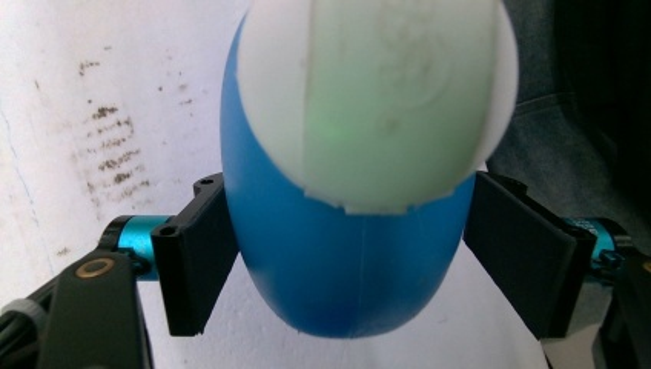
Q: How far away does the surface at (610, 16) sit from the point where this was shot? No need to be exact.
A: 253 millimetres.
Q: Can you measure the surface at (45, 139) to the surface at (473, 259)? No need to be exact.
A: 301 millimetres.
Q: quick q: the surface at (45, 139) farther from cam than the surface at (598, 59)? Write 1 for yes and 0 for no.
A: 0
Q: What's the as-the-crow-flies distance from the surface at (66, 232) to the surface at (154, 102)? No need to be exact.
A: 104 millimetres.
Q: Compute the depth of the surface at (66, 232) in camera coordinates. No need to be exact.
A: 219 millimetres.
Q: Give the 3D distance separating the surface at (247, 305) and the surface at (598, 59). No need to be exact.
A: 327 millimetres.
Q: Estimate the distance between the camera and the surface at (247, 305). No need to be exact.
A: 222 millimetres.
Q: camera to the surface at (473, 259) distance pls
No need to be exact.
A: 230 millimetres.
